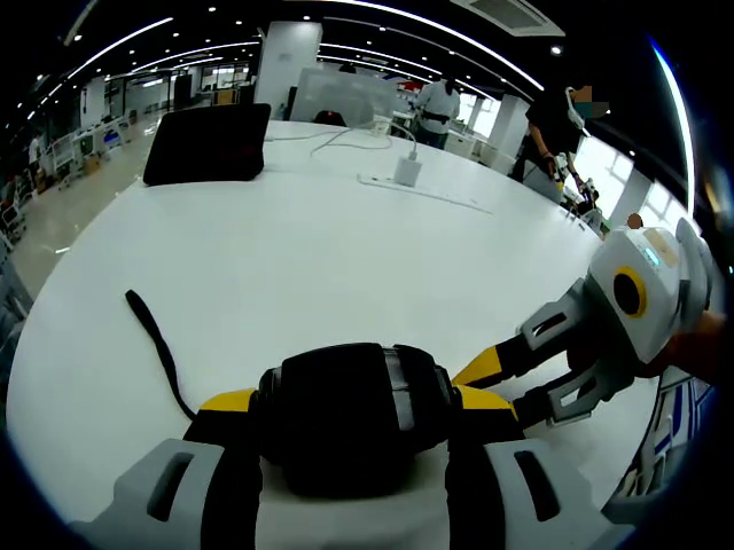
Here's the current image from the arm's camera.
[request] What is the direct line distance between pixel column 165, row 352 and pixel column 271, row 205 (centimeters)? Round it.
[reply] ~23 cm.
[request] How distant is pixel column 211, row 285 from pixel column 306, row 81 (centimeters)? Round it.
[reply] ~109 cm.
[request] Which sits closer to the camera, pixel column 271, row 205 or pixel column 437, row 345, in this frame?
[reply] Pixel column 437, row 345.
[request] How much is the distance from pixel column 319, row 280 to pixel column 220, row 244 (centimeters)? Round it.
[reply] ~12 cm.
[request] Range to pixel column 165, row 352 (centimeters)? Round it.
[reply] ~13 cm.
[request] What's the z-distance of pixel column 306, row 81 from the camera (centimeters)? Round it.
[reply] ~80 cm.
